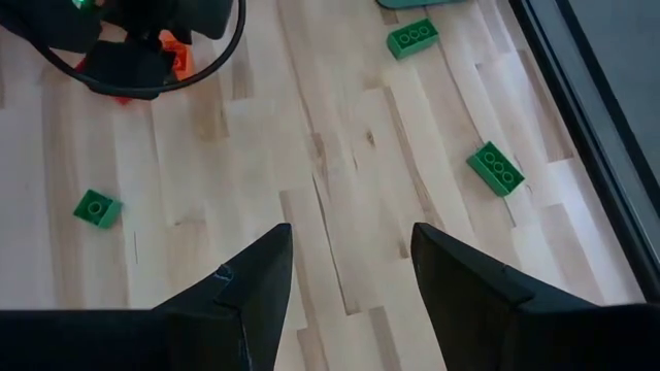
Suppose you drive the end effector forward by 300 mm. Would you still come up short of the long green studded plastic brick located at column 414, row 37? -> yes
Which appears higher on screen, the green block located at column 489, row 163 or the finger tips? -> the green block located at column 489, row 163
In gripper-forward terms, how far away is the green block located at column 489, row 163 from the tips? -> 300 mm
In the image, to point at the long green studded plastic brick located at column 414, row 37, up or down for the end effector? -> up
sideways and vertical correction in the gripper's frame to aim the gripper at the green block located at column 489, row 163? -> right: 187 mm and down: 67 mm
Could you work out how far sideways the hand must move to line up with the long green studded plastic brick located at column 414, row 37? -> right: 104 mm
